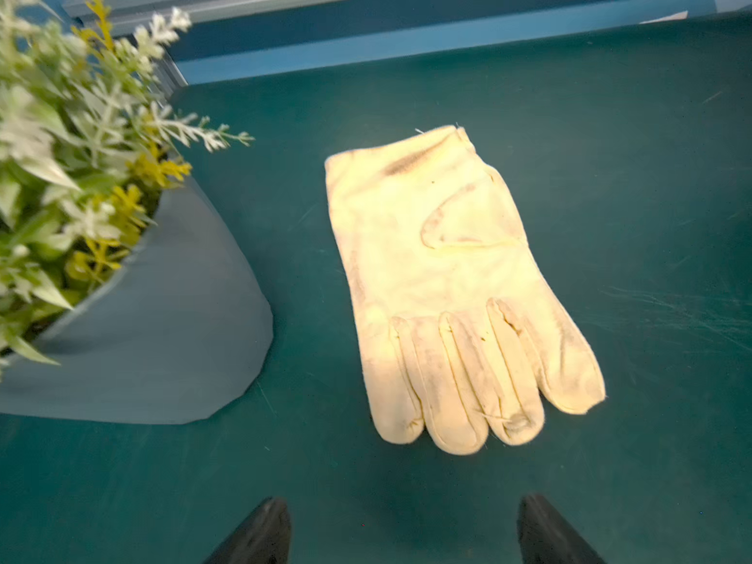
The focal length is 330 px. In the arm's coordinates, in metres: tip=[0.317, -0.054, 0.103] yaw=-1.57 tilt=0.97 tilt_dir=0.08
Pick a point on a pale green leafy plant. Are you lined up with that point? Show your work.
Pale green leafy plant: at (64, 162)
Where the gripper would land if it went straight down: (427, 484)
Error right in the image ≈ -0.107 m
Error up in the image ≈ 0.087 m
Image right, in the arm's axes = (cos(yaw), sin(yaw)) = (cos(-1.57), sin(-1.57)) = (0.001, -1.000)
Image up, in the arm's axes = (-sin(yaw), cos(yaw)) = (1.000, 0.001)
Move = error right * image right + error up * image up = -0.107 * (0.001, -1.000) + 0.087 * (1.000, 0.001) = (0.087, 0.107) m
New position = tip + move = (0.317, -0.054) + (0.087, 0.107) = (0.404, 0.053) m
Length of the move = sqrt(0.087^2 + 0.107^2) = 0.138 m
Lined up (within 0.02 m)? 0.138 >= 0.02, so no
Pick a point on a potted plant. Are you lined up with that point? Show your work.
Potted plant: at (89, 287)
Where the gripper would land if it went straight down: (427, 484)
Error right in the image ≈ -0.107 m
Error up in the image ≈ 0.056 m
Image right, in the arm's axes = (cos(yaw), sin(yaw)) = (cos(-1.57), sin(-1.57)) = (0.001, -1.000)
Image up, in the arm's axes = (-sin(yaw), cos(yaw)) = (1.000, 0.001)
Move = error right * image right + error up * image up = -0.107 * (0.001, -1.000) + 0.056 * (1.000, 0.001) = (0.056, 0.107) m
New position = tip + move = (0.317, -0.054) + (0.056, 0.107) = (0.373, 0.053) m
Length of the move = sqrt(0.056^2 + 0.107^2) = 0.121 m
Lined up (within 0.02 m)? 0.121 >= 0.02, so no
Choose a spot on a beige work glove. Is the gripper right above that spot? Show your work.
Beige work glove: at (467, 331)
Where the gripper would land if it went straight down: (427, 484)
Error right in the image ≈ 0.028 m
Error up in the image ≈ 0.078 m
Image right, in the arm's axes = (cos(yaw), sin(yaw)) = (cos(-1.57), sin(-1.57)) = (0.001, -1.000)
Image up, in the arm's axes = (-sin(yaw), cos(yaw)) = (1.000, 0.001)
Move = error right * image right + error up * image up = 0.028 * (0.001, -1.000) + 0.078 * (1.000, 0.001) = (0.078, -0.028) m
New position = tip + move = (0.317, -0.054) + (0.078, -0.028) = (0.395, -0.082) m
Length of the move = sqrt(0.078^2 + (-0.028)^2) = 0.083 m
Lined up (within 0.02 m)? 0.083 >= 0.02, so no
